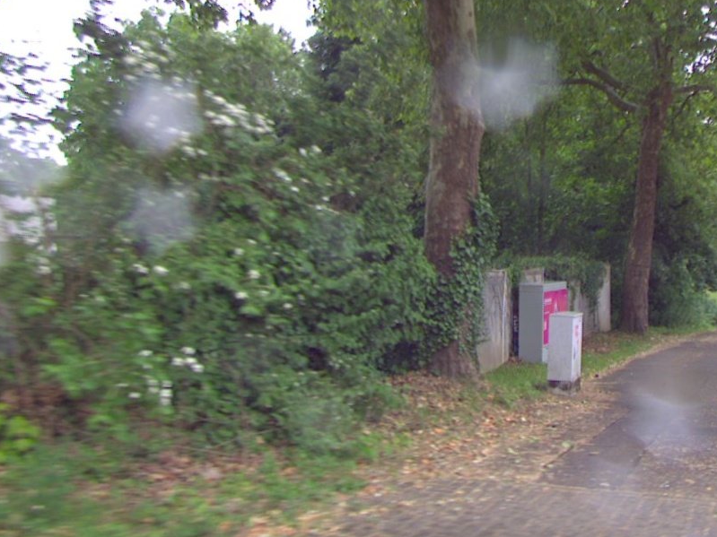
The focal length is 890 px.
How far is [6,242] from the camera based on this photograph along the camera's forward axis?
18.8ft

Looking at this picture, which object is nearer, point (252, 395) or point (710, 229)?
point (252, 395)

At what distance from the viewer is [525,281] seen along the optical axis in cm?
1733

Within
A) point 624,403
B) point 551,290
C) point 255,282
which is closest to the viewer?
point 255,282

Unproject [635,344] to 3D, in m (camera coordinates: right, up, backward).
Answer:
(6.78, -1.79, -21.08)

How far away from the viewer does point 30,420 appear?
19.0 ft

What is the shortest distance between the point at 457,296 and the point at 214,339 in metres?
4.51

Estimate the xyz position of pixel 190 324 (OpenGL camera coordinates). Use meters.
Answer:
(-1.12, -0.37, -6.22)

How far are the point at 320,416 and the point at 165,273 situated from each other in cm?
167

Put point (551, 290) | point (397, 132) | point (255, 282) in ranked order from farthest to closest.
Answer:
point (551, 290) > point (397, 132) > point (255, 282)

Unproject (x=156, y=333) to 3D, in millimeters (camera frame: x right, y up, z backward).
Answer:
(-1322, -422, -6111)

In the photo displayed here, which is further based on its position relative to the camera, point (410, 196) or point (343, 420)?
point (410, 196)

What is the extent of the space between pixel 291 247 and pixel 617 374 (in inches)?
329

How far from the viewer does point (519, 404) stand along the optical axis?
975cm

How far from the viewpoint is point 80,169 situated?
20.1 ft

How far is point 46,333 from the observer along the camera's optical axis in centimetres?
633

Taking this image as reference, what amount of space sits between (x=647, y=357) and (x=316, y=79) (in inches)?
453

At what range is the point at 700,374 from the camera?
46.2ft

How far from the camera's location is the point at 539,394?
10549 millimetres

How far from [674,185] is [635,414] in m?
22.8

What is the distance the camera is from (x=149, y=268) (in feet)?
19.5

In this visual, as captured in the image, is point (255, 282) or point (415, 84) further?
point (415, 84)

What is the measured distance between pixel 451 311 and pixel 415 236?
4.02 ft
